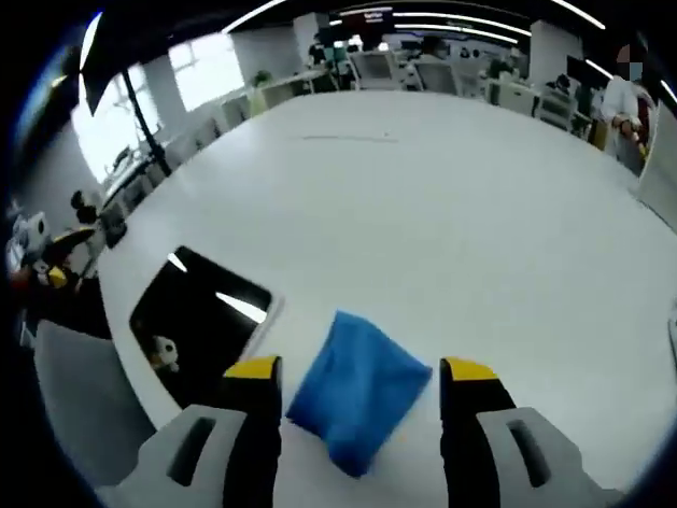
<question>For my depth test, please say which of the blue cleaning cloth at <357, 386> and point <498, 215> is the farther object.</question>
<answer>Point <498, 215></answer>
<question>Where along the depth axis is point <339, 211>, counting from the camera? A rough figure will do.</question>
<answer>29 centimetres</answer>
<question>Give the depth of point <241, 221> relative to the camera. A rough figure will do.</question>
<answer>32 centimetres</answer>
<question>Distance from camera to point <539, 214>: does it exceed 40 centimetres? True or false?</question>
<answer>False</answer>
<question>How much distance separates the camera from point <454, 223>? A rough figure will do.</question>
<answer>25 centimetres</answer>
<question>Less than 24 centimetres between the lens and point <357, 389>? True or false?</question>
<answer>True</answer>
